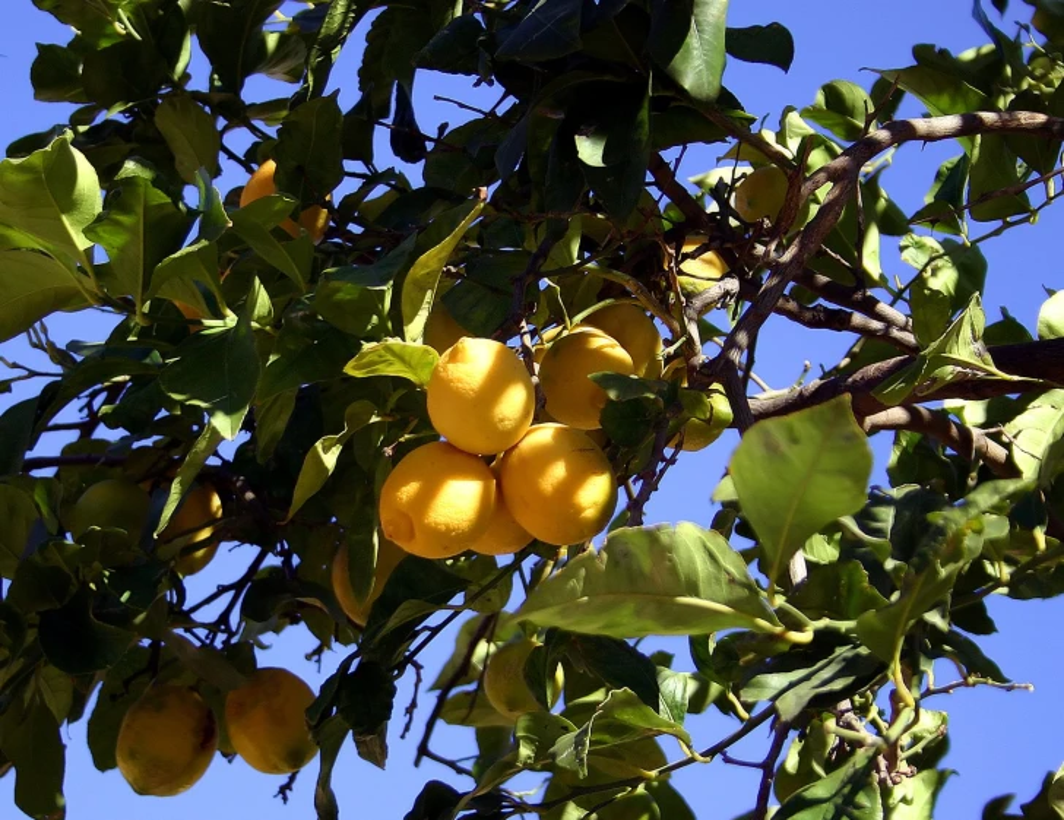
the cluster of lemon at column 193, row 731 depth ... 138.9 centimeters
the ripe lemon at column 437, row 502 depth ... 99.0 centimeters
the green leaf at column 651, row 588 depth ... 87.1 centimeters
